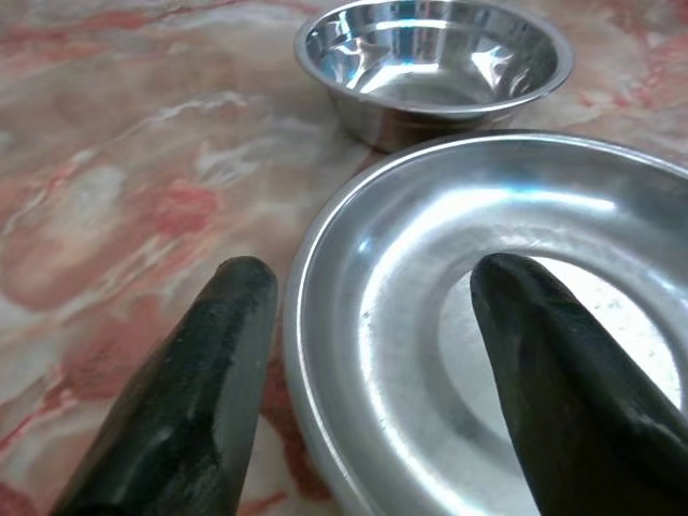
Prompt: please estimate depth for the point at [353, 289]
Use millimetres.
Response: Approximately 163 mm.

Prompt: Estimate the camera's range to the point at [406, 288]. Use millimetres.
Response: Looks like 173 mm.

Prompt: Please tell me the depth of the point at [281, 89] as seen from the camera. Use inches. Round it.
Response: Roughly 12 in.

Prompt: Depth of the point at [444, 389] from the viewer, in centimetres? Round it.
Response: Close to 15 cm.

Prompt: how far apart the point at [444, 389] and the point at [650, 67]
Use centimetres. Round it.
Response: roughly 31 cm

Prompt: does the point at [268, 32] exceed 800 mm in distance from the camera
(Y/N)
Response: N

